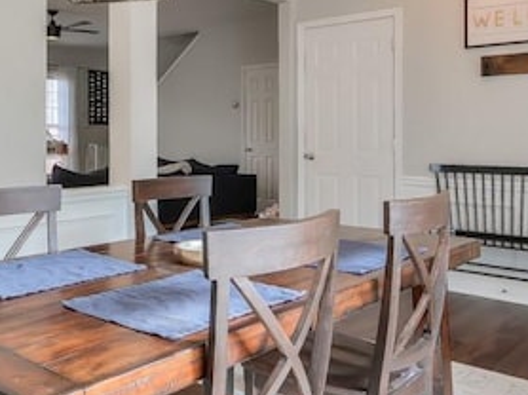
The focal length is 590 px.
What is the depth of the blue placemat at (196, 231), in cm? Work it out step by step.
Edges: (153, 238), (239, 224)
Actual size ≈ 34.6 cm
Apparent size = √((239 − 153)² + (238 − 224)²) = 87 px
Depth = focal length × actual size / apparent size = 590 × 34.6 / 87 = 234.6 cm
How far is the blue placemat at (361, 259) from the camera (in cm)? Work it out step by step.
Edges: (337, 256), (386, 256)
Actual size ≈ 16.0 cm
Apparent size = 386 − 337 = 49 px
Depth = focal length × actual size / apparent size = 590 × 16.0 / 49 = 192.7 cm
